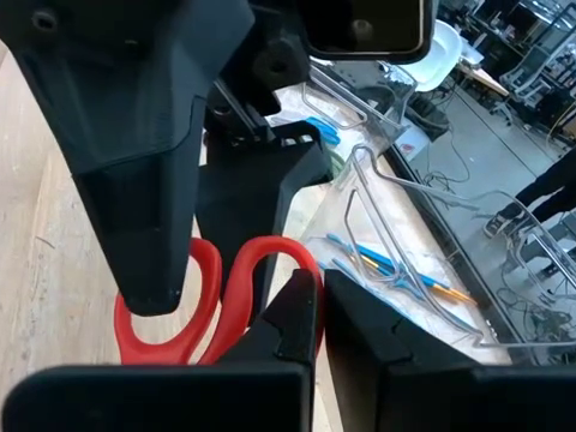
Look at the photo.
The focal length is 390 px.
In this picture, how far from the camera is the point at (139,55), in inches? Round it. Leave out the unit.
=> 4
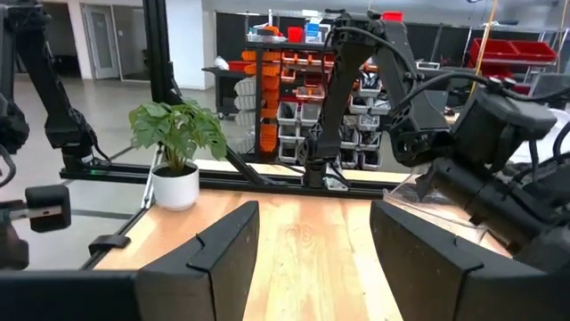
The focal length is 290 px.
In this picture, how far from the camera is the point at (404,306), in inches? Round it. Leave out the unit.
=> 3
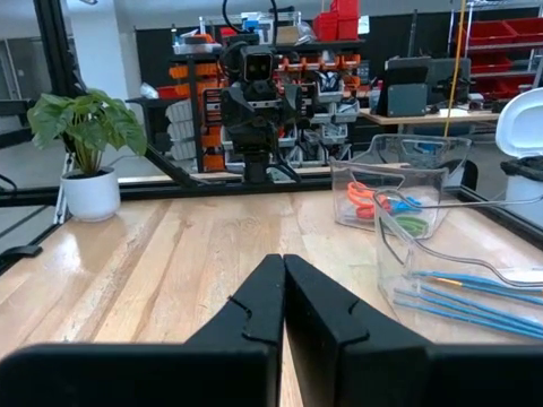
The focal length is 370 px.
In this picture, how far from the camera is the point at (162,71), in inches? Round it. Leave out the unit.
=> 189
